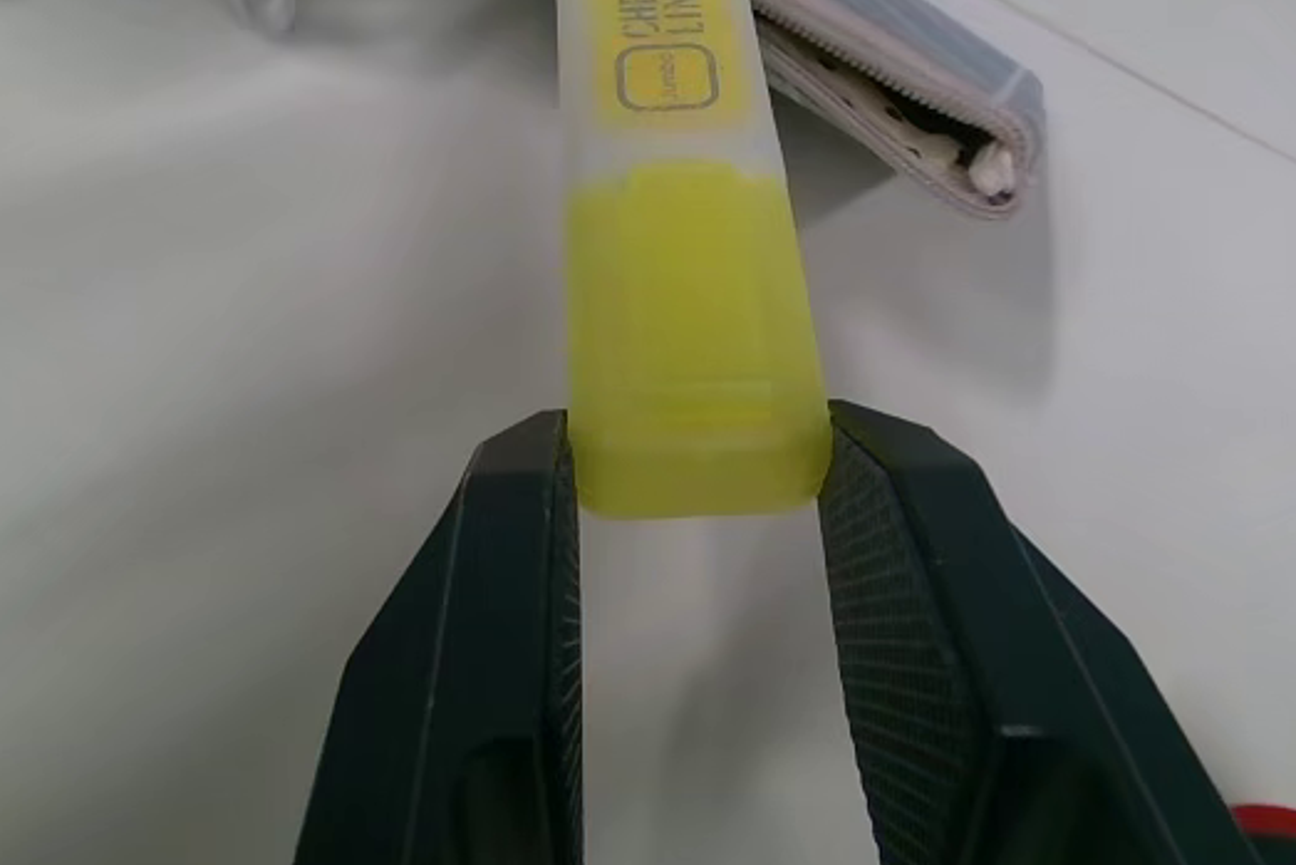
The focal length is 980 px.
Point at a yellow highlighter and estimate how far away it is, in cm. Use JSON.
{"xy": [697, 397], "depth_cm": 8.9}
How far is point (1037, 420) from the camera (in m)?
0.18
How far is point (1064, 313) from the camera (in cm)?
20.6
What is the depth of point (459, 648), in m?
0.06
